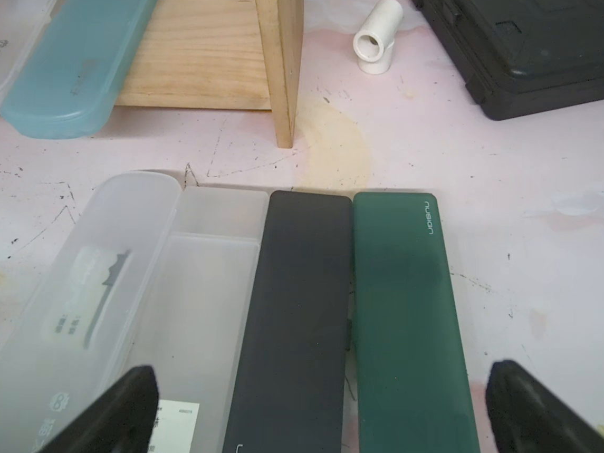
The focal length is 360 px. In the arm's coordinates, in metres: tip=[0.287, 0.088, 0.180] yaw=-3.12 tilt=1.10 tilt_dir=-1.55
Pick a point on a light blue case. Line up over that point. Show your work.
Light blue case: at (57, 104)
Going straight down, the gripper lands at: (320, 425)
Offset right in the picture ≈ -0.197 m
Offset up in the picture ≈ 0.183 m
Picture right, in the arm's axes = (cos(yaw), sin(yaw)) = (cos(-3.12), sin(-3.12)) = (-1.000, -0.022)
Picture up, in the arm's axes = (-sin(yaw), cos(yaw)) = (0.022, -1.000)
Move = offset right × picture right + offset up × picture up = -0.197 × (-1.000, -0.022) + 0.183 × (0.022, -1.000) = (0.201, -0.179) m
Goal = tip + move = (0.287, 0.088) + (0.201, -0.179) = (0.488, -0.091) m
Length of the move = √(0.201² + (-0.179)²) = 0.269 m
Already lined up (within 0.02 m)? 0.269 ≥ 0.02, so no
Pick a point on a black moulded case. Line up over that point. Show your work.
Black moulded case: at (543, 45)
Going straight down, the gripper lands at: (320, 425)
Offset right in the picture ≈ 0.205 m
Offset up in the picture ≈ 0.276 m
Picture right, in the arm's axes = (cos(yaw), sin(yaw)) = (cos(-3.12), sin(-3.12)) = (-1.000, -0.022)
Picture up, in the arm's axes = (-sin(yaw), cos(yaw)) = (0.022, -1.000)
Move = offset right × picture right + offset up × picture up = 0.205 × (-1.000, -0.022) + 0.276 × (0.022, -1.000) = (-0.199, -0.281) m
Goal = tip + move = (0.287, 0.088) + (-0.199, -0.281) = (0.088, -0.193) m
Length of the move = √((-0.199)² + (-0.281)²) = 0.344 m
Already lined up (within 0.02 m)? 0.344 ≥ 0.02, so no
